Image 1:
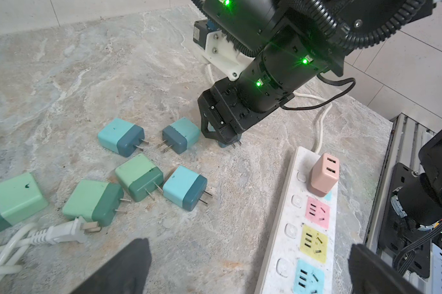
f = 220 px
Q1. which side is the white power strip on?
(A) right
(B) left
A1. (A) right

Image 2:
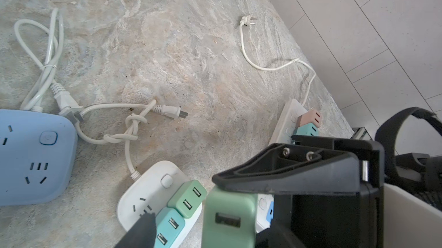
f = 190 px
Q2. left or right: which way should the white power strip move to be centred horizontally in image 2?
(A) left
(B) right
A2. (B) right

